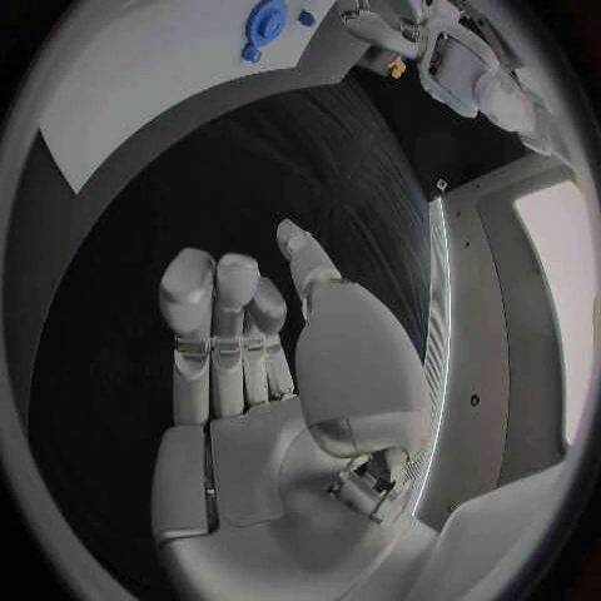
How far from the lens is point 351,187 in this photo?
100.2 centimetres

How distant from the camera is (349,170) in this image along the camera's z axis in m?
1.02
